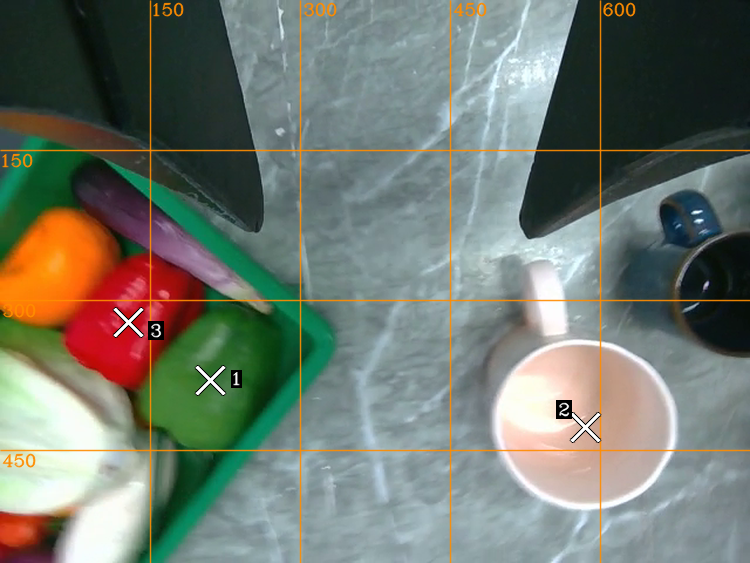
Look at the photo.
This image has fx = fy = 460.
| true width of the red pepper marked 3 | 83 millimetres |
